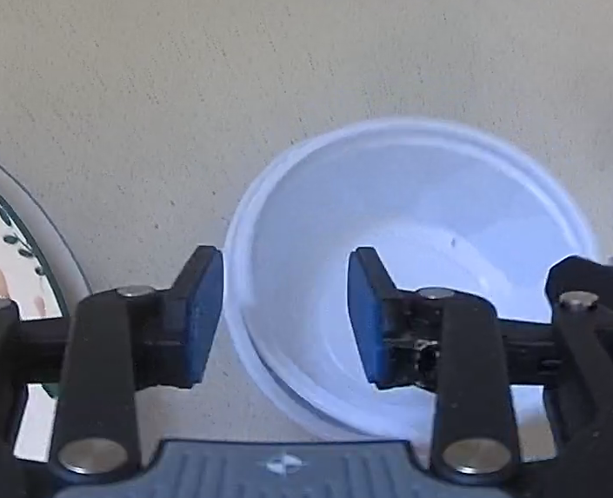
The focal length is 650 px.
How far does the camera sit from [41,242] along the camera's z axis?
212 millimetres

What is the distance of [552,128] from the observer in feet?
1.100

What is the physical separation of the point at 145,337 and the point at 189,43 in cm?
21.1

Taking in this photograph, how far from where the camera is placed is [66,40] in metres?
0.265

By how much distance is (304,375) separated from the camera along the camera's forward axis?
173 mm

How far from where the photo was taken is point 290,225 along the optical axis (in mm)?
189

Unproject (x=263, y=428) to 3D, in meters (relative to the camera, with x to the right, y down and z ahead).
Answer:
(-0.016, 0.071, 0.251)

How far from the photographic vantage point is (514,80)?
13.22 inches

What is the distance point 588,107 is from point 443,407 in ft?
1.067

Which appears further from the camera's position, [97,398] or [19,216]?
[19,216]

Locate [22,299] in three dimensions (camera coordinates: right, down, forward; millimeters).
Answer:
(-91, 19, 198)

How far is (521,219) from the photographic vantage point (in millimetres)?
206

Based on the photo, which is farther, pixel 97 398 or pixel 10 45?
pixel 10 45

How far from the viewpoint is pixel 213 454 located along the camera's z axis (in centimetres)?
6.6

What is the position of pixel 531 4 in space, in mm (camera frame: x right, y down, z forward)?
(138, -142, 357)

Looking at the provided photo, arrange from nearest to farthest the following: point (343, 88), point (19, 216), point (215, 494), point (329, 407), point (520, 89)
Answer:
point (215, 494) → point (329, 407) → point (19, 216) → point (343, 88) → point (520, 89)

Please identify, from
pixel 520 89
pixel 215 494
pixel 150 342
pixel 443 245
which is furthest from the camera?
pixel 520 89

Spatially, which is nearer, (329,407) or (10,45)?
(329,407)

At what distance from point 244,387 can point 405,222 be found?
0.093 m

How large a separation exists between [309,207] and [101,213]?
0.102 metres

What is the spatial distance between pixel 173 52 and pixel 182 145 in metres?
0.046

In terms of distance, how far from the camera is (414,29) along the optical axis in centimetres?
32.3

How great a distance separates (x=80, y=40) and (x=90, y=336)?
0.217 m
